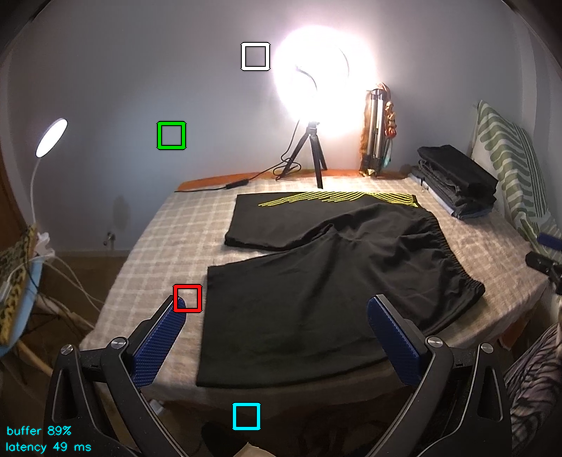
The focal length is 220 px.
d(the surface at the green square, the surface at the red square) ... 56.7 cm
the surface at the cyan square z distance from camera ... 17.2 cm
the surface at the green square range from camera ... 61.1 cm
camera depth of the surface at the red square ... 30.7 cm
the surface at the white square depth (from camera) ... 47.8 cm
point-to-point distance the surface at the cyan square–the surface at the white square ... 78.4 cm
